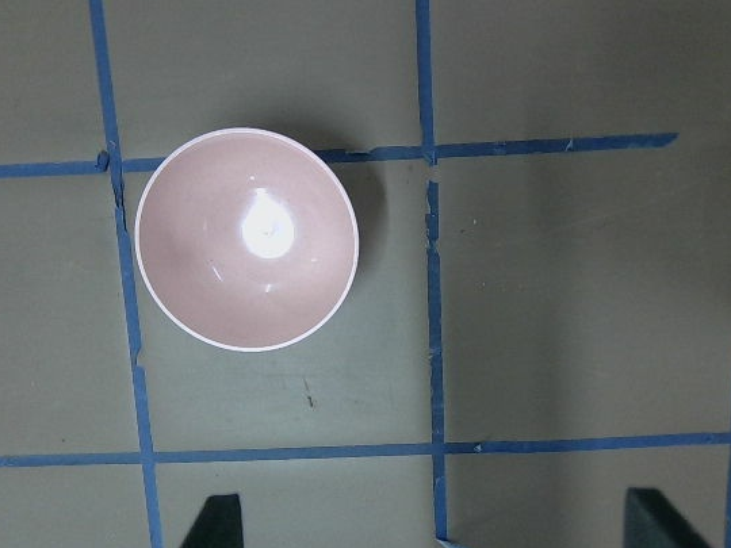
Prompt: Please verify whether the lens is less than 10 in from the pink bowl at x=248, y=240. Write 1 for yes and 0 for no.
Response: 0

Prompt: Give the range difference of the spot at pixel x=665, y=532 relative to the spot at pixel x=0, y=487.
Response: -16.2 in

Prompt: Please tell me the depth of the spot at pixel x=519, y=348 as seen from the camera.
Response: 19.4 in

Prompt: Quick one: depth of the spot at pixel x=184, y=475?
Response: 20.6 in

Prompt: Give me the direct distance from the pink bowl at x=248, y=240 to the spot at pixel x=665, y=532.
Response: 15.6 in

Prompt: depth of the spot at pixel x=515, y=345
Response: 19.4 in

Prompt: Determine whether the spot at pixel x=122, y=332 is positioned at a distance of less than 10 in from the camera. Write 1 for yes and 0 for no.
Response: 0

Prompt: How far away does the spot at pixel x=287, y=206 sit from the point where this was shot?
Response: 18.8 in

